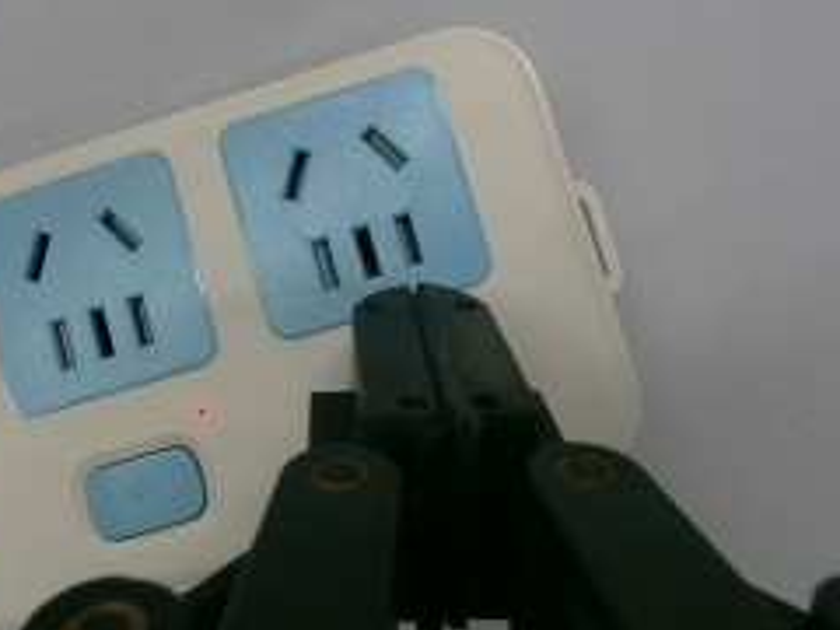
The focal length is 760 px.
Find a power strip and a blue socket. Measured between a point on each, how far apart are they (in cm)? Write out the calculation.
Power strip: at (138, 351), depth ≈ 11.5 cm
Blue socket: at (355, 201), depth ≈ 11.3 cm
Difference across the image ≈ 4.0 cm
Depth difference = 11.5 − 11.3 = 0.2 cm
Total distance = √(difference across the image² + depth difference²) = √(4.0² + 0.2²) = 4.0 cm
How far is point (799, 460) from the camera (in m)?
0.13
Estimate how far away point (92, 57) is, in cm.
15.2
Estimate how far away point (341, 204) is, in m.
0.11
